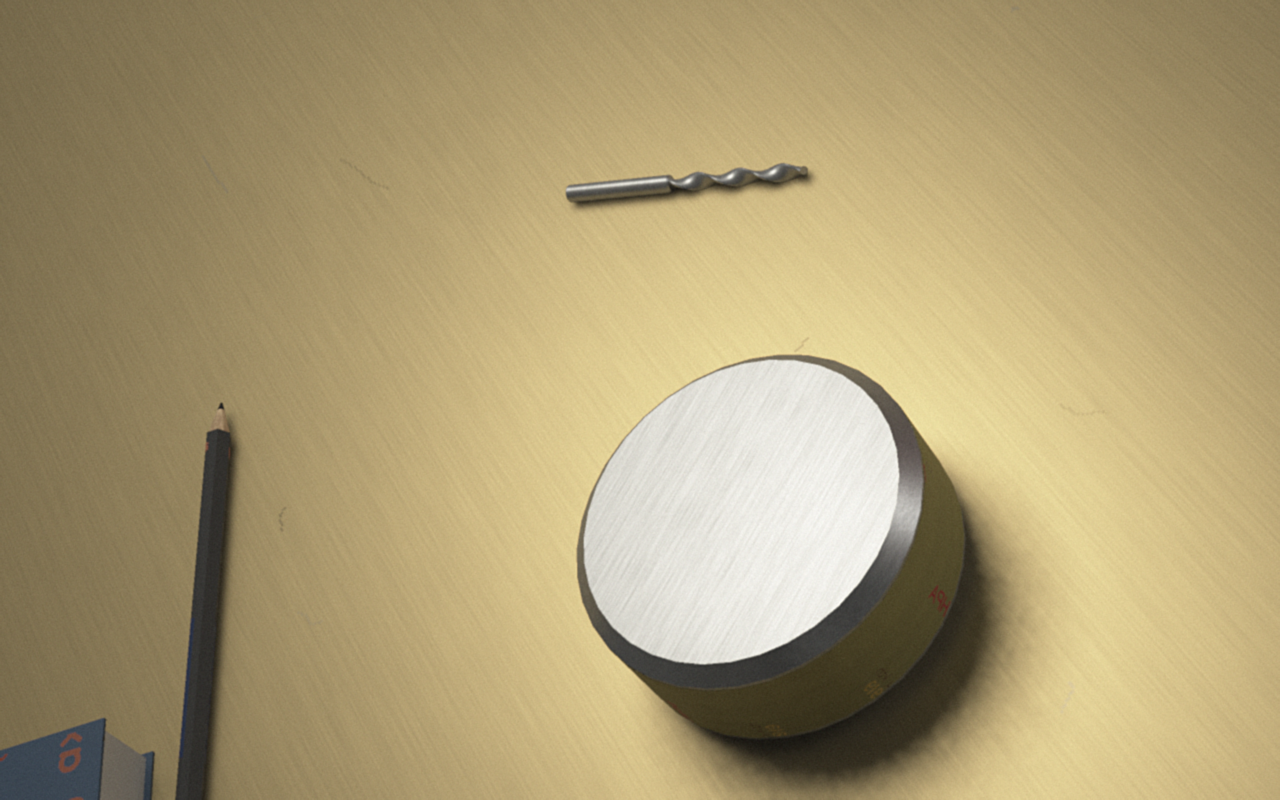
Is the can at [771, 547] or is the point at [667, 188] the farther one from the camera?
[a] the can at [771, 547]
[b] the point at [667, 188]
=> b
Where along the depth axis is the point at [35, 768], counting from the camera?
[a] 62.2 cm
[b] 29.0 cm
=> a
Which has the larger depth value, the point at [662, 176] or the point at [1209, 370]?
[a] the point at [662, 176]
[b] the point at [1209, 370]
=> a
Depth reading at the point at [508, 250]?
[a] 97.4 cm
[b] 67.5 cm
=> b
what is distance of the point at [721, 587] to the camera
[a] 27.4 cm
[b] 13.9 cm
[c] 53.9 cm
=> c
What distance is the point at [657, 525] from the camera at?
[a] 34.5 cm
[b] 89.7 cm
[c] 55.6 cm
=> c
